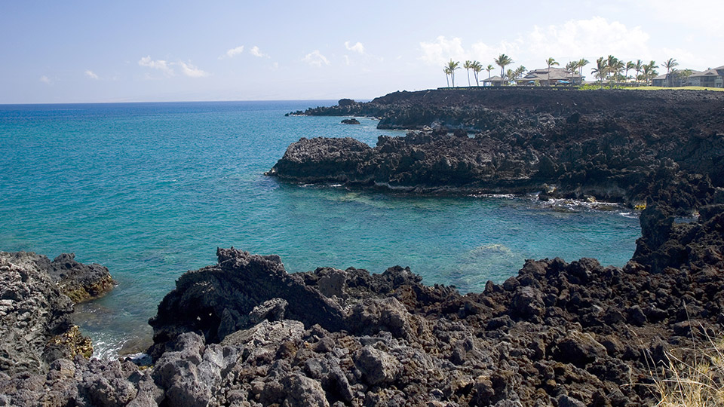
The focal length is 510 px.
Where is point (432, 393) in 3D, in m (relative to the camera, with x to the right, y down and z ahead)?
(1.23, 3.31, 8.86)

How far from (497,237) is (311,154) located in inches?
912

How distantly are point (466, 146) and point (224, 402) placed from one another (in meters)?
39.8

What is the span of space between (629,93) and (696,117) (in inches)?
1132

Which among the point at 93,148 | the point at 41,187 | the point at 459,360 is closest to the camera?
the point at 459,360

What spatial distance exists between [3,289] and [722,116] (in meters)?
56.4

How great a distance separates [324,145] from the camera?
163ft

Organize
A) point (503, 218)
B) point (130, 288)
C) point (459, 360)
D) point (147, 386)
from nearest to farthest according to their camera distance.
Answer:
1. point (147, 386)
2. point (459, 360)
3. point (130, 288)
4. point (503, 218)

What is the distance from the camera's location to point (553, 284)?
16.2 meters

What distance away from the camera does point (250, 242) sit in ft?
89.7

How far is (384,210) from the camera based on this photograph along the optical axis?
111 feet

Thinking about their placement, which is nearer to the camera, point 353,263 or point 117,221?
point 353,263

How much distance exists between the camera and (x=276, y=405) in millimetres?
8375

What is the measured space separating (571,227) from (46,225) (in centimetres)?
3063

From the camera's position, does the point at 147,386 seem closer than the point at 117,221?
Yes

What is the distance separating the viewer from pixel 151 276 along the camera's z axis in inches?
874

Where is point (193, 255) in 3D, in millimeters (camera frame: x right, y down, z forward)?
(-8250, 2565, 24844)

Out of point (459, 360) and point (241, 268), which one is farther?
point (241, 268)

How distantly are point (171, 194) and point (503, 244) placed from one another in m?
26.2

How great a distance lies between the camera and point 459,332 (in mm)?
12141

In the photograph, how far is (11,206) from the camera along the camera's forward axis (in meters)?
35.4

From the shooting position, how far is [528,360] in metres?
10.6

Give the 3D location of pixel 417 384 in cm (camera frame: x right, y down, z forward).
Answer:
(99, 325, 909)
